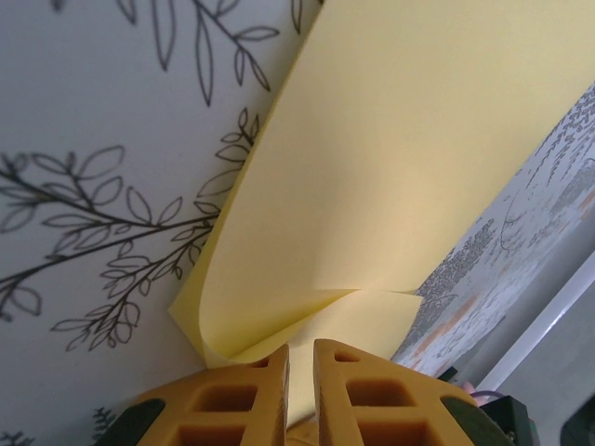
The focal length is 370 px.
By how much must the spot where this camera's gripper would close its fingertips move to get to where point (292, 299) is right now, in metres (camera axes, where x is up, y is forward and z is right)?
(0.018, -0.013, -0.002)

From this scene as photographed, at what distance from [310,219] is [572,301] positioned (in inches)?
28.99

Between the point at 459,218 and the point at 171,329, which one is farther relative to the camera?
the point at 459,218

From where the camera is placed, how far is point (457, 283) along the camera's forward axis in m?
0.194

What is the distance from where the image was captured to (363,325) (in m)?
0.121

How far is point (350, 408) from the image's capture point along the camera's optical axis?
60 mm

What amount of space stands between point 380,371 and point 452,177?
57 mm

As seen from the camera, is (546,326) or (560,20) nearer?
(560,20)

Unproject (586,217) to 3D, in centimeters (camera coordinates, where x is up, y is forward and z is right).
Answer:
(0.8, 52.8, 42.6)

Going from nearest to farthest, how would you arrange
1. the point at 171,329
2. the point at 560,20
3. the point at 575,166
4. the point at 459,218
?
the point at 171,329 < the point at 560,20 < the point at 459,218 < the point at 575,166

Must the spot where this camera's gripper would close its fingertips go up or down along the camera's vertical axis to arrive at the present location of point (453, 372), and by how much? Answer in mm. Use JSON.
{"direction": "down", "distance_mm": 165}

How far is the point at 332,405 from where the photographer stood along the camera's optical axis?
63 millimetres

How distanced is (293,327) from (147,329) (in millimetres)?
38

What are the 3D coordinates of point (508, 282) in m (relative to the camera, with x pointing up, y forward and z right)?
(-0.056, 0.343, 0.203)

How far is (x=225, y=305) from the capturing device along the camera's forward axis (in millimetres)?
66

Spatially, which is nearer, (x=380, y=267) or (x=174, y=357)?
(x=174, y=357)

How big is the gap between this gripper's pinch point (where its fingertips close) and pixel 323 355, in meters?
0.014

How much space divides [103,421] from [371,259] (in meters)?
0.068

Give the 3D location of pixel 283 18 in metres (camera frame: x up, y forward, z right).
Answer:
(0.024, 0.042, -0.001)

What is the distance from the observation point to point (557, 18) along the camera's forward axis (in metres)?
0.088

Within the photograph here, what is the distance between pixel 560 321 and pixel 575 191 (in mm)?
468

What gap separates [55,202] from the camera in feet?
0.122

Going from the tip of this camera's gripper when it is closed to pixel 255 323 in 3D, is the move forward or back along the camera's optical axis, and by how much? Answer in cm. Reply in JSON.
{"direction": "back", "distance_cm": 1.8}

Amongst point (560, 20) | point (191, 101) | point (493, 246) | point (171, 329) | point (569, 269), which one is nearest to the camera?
point (191, 101)

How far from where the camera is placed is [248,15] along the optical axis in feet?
0.128

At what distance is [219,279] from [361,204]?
34 millimetres

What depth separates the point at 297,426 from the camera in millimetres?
134
